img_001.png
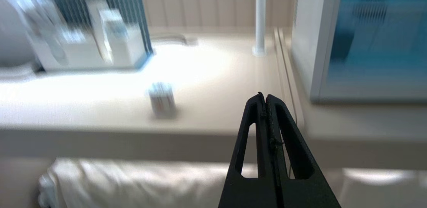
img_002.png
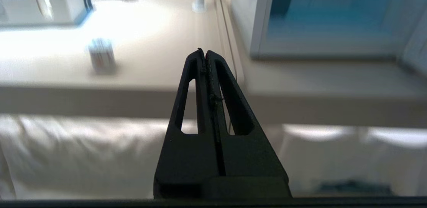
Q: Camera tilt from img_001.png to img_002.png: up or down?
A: Down.
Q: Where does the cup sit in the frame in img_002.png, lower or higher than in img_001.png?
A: Higher.
